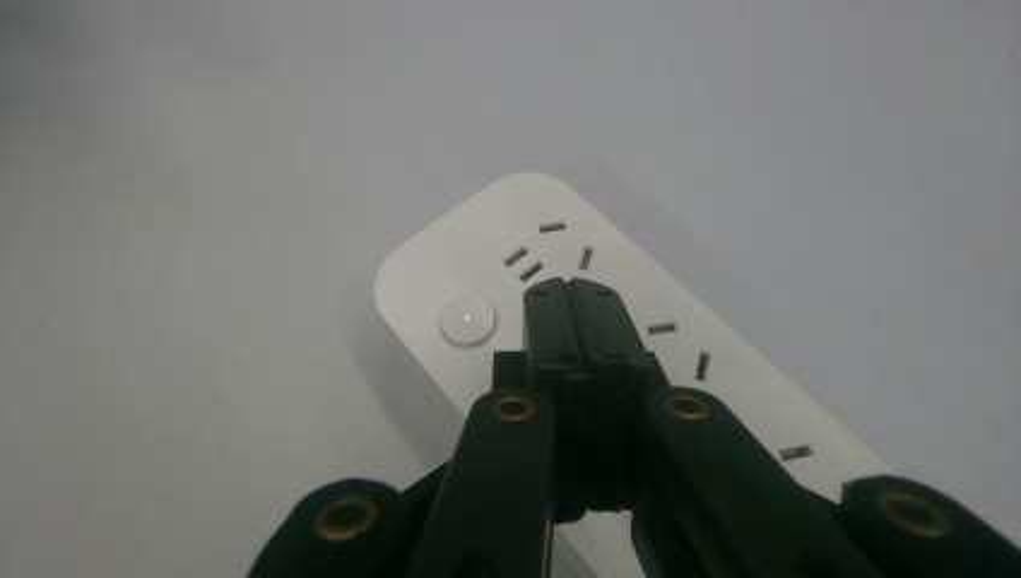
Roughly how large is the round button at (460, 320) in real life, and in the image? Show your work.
Physical size ≈ 1.4 cm
Edge pixels: (439, 320), (494, 320)
Apparent size = 494 - 439 = 55 px
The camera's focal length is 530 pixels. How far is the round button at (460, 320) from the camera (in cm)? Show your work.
Depth = focal length × physical size / apparent size = 530 × 1.4 / 55 = 13.5 cm
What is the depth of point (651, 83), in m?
0.226
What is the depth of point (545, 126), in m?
0.214
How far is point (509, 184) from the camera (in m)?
0.160
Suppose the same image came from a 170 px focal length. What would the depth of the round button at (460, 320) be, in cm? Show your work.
Depth = focal length × physical size / apparent size = 170 × 1.4 / 55 = 4.3 cm
